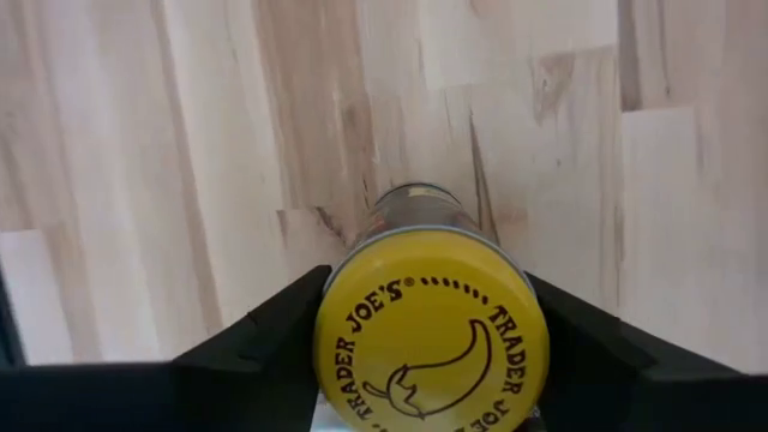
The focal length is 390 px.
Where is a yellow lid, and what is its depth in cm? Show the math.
Location: (433, 337)
Edges: (316, 331), (546, 331)
Apparent span = 546 - 316 = 230 px
True span ≈ 4.5 cm
Distance = focal length · true span / apparent span = 390 · 4.5 / 230 = 7.6 cm
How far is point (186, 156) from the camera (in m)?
0.216
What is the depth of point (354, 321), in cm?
7.6
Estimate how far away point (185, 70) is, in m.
0.208
